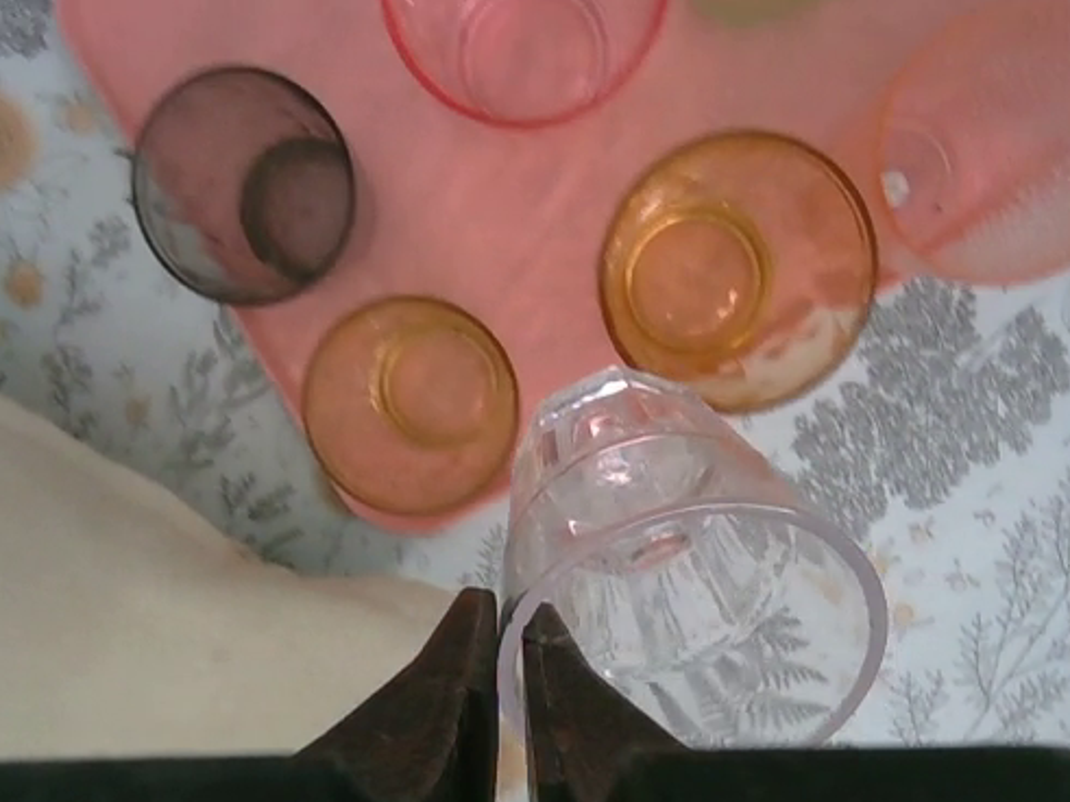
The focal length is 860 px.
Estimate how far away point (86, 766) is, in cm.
3.3
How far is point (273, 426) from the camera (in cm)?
37.0
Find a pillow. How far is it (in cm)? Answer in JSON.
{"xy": [22, 600], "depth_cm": 25.9}
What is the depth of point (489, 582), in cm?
38.1
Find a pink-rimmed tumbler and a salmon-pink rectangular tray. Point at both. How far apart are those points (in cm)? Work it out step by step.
Pink-rimmed tumbler: pixel (506, 51), depth ≈ 32.8 cm
Salmon-pink rectangular tray: pixel (482, 219), depth ≈ 34.2 cm
Difference across the image ≈ 6.1 cm
Depth difference = 34.2 - 32.8 = 1.4 cm
Distance = √(difference across the image² + depth difference²) = √(6.1² + 1.4²) = 6.3 cm
